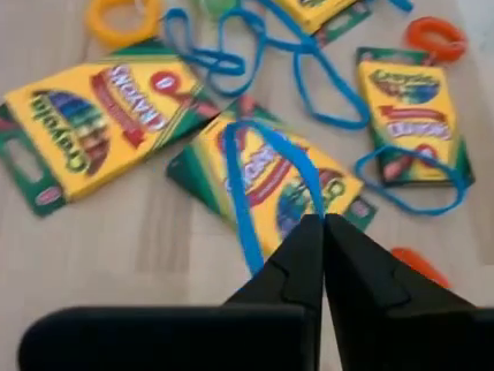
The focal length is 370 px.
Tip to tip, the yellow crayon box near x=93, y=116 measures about 11 centimetres.
